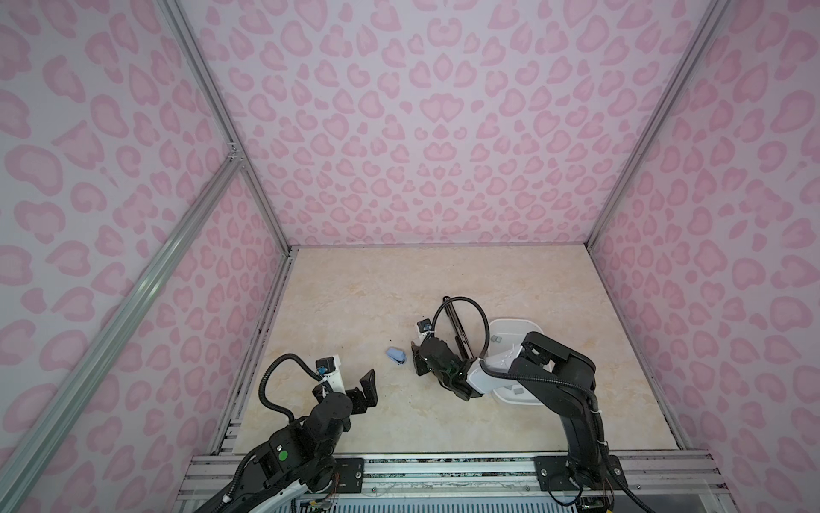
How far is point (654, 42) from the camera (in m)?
0.770
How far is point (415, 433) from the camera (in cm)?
81.3
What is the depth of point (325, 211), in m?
1.143
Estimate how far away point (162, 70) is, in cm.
70.0
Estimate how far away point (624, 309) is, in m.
1.088
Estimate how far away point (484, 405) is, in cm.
85.7
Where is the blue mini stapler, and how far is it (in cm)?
(399, 356), 91.5 cm
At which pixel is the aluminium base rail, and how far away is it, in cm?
(672, 473), 76.3 cm
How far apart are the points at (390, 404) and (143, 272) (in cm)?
63.1
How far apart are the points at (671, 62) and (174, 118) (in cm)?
120.7
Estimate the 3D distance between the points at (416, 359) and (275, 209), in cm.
74.0
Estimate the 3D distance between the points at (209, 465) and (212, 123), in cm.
87.9
